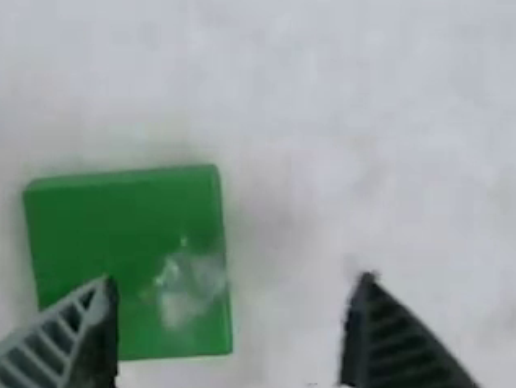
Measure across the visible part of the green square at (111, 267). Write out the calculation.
Physical span ~ 3.6 cm
Endpoints: (33, 274), (224, 258)
Apparent span = sqrt((224 - 33)**2 + (274 - 258)**2) = 192 px
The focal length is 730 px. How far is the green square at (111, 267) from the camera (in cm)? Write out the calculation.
Depth = focal length * physical span / apparent span = 730 * 3.6 / 192 = 13.7 cm
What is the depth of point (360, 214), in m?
0.139
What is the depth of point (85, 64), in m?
0.135
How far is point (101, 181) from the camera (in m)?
0.135
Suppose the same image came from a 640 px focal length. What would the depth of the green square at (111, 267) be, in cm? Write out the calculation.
Depth = focal length * physical span / apparent span = 640 * 3.6 / 192 = 12.0 cm
